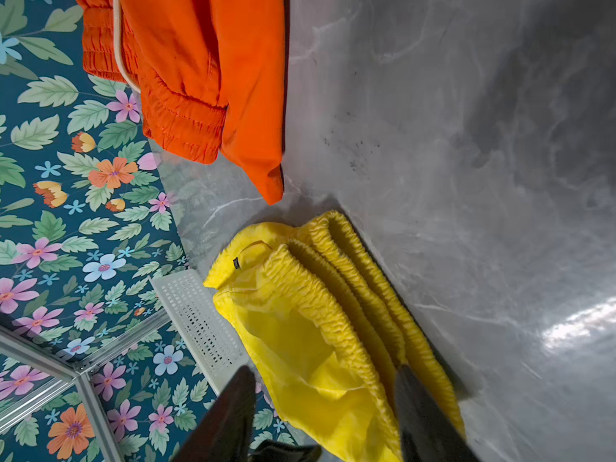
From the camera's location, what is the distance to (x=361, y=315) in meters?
0.174

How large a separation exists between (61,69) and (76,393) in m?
0.891

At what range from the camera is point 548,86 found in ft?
0.266

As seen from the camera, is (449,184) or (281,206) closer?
(449,184)

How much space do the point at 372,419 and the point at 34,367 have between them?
3.150 ft

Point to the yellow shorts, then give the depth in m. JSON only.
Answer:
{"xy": [314, 345], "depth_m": 0.182}

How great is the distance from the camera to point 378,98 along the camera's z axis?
0.419 feet

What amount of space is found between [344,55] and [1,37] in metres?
0.496

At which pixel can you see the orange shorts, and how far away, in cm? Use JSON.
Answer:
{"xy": [195, 60], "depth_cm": 18.5}

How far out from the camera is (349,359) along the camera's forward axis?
0.544 ft

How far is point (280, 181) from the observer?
226mm

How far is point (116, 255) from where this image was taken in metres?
0.734

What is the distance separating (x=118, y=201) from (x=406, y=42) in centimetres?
69.4

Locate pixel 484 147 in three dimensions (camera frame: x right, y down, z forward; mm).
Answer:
(67, -30, 103)

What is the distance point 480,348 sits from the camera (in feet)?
0.498

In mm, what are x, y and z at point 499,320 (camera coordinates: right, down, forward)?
(92, 40, 134)

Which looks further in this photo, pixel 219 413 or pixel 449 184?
pixel 449 184

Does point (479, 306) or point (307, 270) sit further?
point (307, 270)

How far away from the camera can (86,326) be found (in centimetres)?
83.4
